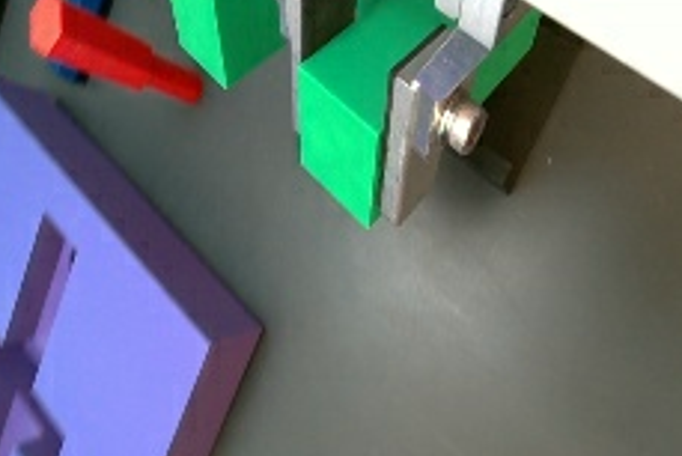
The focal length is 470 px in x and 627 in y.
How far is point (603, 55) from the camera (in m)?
0.209
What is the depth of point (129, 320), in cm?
25.0
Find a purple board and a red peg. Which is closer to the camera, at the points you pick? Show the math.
Purple board: pixel (102, 365), depth ~ 25.9 cm
Red peg: pixel (61, 31), depth ~ 20.5 cm
Comparison: 20.5 < 25.9
Closer to the camera: red peg
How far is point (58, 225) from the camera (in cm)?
27.2
